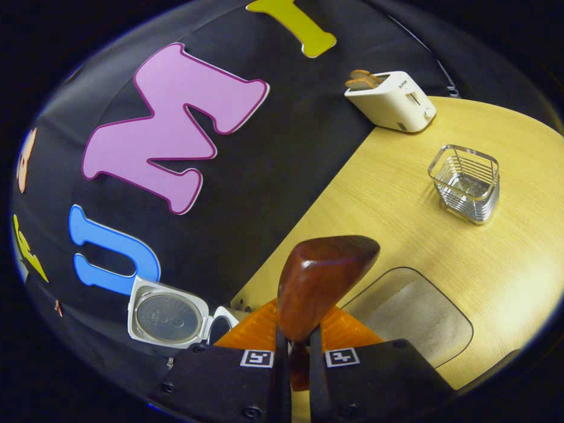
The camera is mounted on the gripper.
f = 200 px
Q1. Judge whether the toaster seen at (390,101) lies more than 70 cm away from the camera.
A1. nope

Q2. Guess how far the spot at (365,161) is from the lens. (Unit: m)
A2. 0.499 m

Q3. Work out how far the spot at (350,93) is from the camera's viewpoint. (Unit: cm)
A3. 41.1 cm

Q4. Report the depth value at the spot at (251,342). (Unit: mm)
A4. 75 mm

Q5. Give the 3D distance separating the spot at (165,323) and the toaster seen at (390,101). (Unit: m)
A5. 0.827 m

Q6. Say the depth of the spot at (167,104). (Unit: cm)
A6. 26.3 cm

